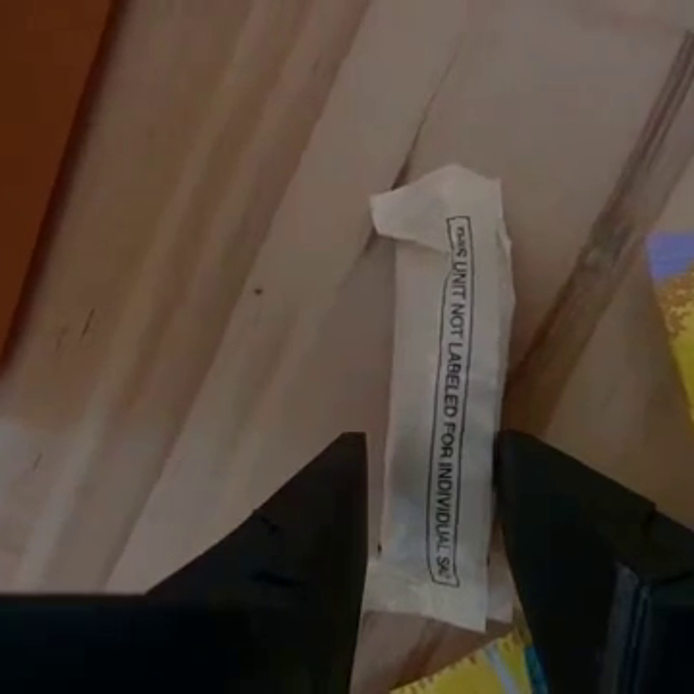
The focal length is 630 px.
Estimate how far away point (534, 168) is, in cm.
11.8
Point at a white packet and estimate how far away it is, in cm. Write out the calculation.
Position in the image: (442, 214)
Endpoints: (438, 617), (443, 168)
Apparent size = √((443 − 438)² + (617 − 168)²) = 449 px
Real size ≈ 8.5 cm
Distance from the camera = focal length × real size / apparent size = 630 × 8.5 / 449 = 11.9 cm
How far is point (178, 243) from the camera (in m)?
0.14
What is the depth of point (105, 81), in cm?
14.5
